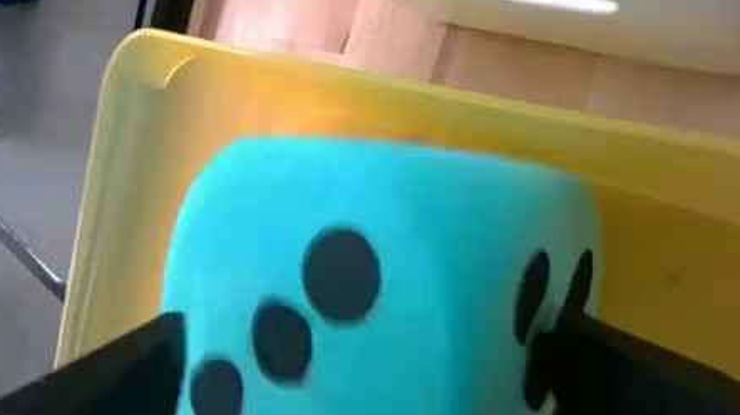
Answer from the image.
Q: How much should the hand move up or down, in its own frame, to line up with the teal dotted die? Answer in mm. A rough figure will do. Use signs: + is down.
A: -21
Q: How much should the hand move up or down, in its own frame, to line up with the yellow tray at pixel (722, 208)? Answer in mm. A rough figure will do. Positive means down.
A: -18
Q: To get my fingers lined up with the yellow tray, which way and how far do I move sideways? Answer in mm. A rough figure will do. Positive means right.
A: 87
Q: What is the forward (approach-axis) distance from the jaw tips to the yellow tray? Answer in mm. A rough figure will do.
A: 26
